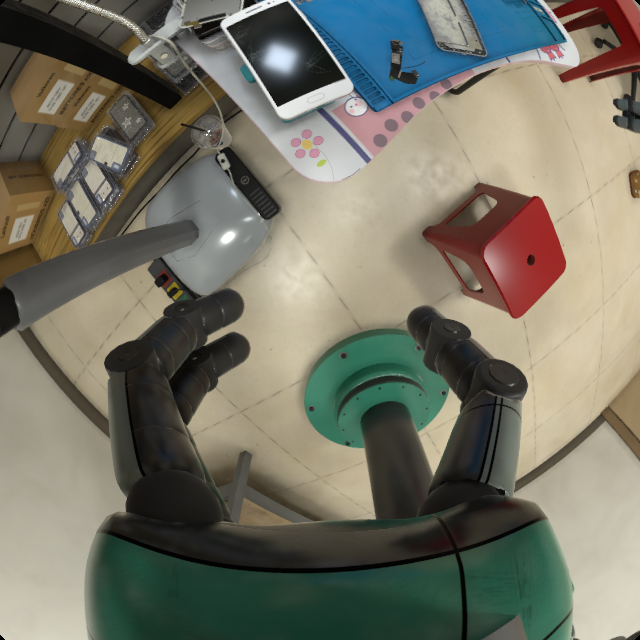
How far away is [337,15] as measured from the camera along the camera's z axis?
0.174 m

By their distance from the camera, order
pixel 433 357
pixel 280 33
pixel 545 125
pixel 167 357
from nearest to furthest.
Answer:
pixel 167 357, pixel 433 357, pixel 280 33, pixel 545 125

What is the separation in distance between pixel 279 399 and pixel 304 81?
3.109 feet

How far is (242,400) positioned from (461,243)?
0.891 meters

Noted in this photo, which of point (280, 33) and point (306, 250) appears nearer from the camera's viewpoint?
point (280, 33)

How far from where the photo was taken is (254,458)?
3.682 feet

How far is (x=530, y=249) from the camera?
1.542 feet

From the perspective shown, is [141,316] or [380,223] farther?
[141,316]

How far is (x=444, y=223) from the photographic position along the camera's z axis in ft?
2.149

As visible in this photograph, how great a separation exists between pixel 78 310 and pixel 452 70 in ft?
4.375

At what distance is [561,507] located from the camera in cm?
98.5

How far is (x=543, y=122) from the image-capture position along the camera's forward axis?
0.529 metres

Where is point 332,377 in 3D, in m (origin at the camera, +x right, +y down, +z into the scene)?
(0.041, 0.188, 0.868)

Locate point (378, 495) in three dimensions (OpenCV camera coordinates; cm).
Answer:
(14.1, 42.3, 54.7)

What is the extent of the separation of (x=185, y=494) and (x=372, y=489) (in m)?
0.705

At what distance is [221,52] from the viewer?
195 millimetres

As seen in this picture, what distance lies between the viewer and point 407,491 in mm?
505

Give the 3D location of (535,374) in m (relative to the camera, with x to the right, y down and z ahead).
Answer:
(1.002, 0.253, 0.961)

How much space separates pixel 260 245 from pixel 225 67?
51.6cm

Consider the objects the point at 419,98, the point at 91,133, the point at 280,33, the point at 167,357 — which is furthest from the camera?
the point at 91,133

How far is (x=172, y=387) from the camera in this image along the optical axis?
0.089 m

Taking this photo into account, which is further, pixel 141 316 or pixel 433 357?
pixel 141 316

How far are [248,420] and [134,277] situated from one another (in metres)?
0.694
